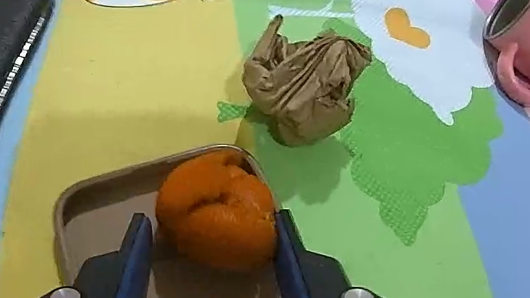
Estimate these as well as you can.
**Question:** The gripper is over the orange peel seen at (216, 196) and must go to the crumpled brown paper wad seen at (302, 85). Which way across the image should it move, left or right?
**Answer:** right

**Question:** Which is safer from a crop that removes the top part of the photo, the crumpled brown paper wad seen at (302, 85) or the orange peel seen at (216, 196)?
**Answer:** the orange peel

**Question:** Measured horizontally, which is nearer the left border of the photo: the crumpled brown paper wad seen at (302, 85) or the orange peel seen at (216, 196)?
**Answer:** the orange peel

